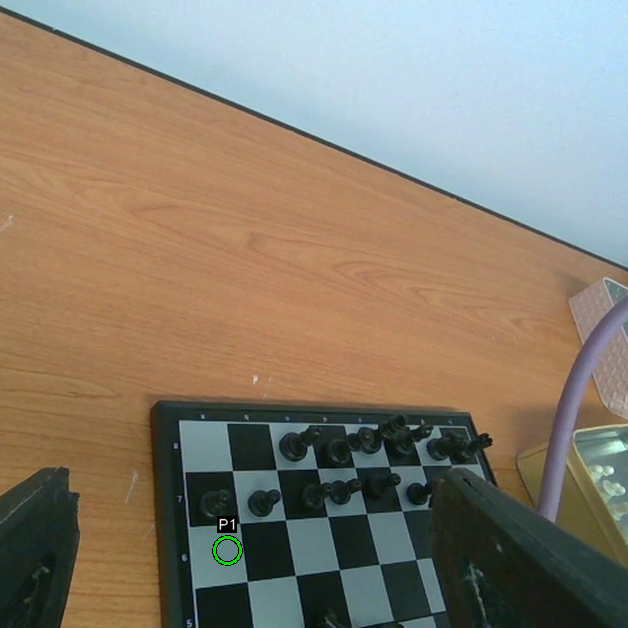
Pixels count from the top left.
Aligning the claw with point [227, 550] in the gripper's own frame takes 15mm to the left and 173mm down.
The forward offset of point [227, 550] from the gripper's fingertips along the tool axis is 137mm.
